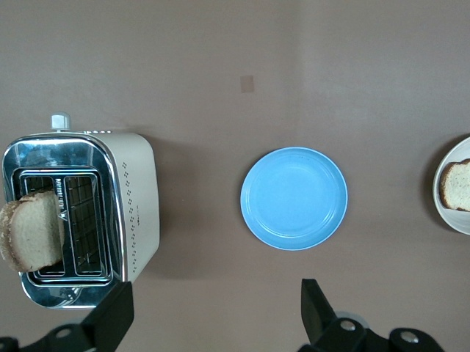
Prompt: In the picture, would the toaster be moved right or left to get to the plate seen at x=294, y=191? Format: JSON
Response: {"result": "right"}

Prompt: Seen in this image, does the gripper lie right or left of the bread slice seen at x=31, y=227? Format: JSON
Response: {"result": "right"}

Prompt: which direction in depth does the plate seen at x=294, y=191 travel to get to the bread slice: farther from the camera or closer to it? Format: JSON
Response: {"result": "closer"}

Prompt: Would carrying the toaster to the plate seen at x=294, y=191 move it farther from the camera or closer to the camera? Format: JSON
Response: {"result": "farther"}

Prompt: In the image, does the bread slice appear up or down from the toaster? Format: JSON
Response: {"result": "down"}

